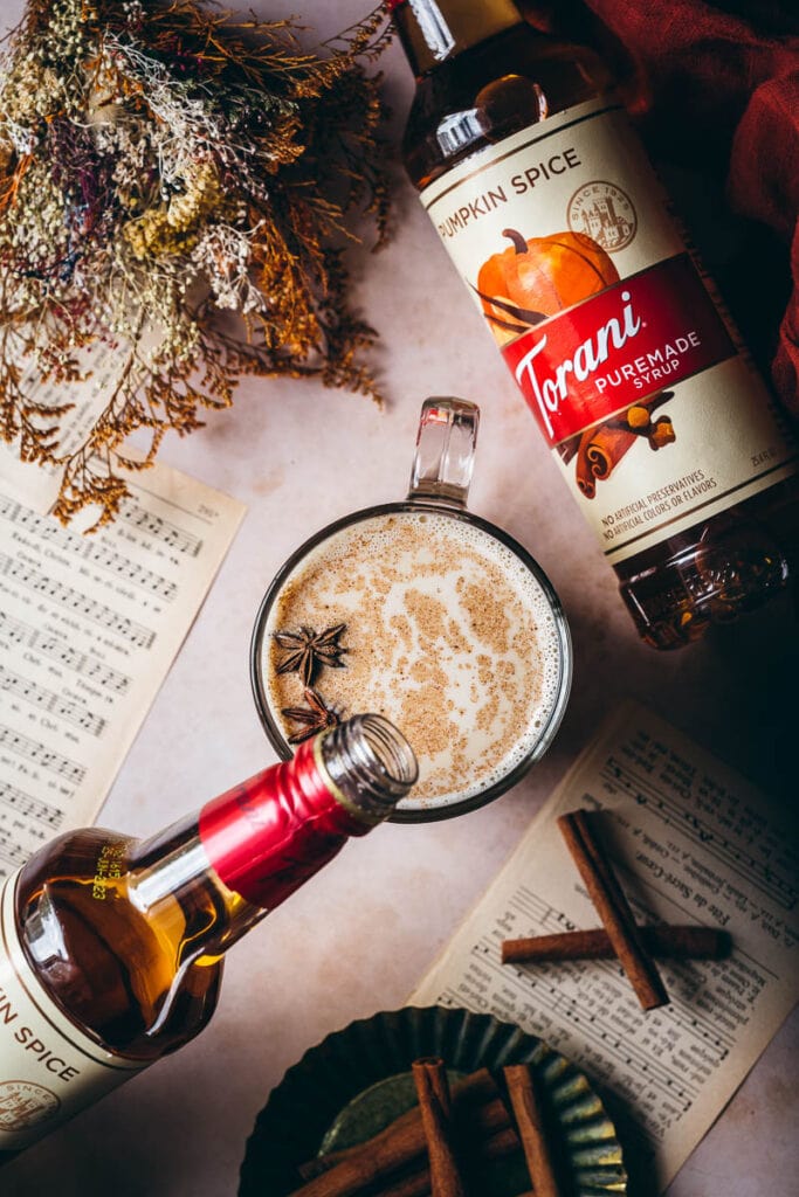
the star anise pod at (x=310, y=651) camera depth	44.0 cm
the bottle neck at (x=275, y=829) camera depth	35.1 cm
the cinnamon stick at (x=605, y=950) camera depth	47.6 cm
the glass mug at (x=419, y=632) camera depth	44.3 cm
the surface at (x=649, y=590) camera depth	45.4 cm
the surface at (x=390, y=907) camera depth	49.0 cm
